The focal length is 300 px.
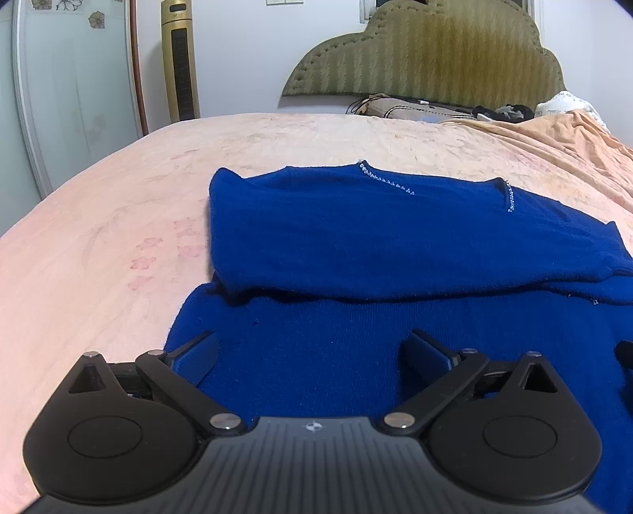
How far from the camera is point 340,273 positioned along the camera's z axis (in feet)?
0.570

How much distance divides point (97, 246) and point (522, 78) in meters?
2.019

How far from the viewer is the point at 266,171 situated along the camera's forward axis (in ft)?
1.089

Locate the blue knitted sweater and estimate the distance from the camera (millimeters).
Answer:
[356,244], 194 millimeters

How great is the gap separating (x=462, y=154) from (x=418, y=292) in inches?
14.82

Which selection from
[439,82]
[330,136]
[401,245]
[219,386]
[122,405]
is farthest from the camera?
[439,82]

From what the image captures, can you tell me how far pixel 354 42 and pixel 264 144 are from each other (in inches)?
43.52

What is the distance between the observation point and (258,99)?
1251 mm

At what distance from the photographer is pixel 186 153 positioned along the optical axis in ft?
1.340

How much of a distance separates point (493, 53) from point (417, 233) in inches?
66.23

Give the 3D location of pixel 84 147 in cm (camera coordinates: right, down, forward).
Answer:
(-83.7, -42.5, 78.8)

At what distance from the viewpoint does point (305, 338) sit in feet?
0.466

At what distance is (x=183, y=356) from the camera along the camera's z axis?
9.8 centimetres

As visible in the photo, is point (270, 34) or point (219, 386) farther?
point (270, 34)

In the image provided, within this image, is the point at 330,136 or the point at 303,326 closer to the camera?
the point at 303,326

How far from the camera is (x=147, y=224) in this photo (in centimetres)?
24.1

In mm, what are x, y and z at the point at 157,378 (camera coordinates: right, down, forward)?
(-46, 34, 75)

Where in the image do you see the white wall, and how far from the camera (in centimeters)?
(246, 55), 110.7 centimeters

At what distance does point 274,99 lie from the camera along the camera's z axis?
125.6cm
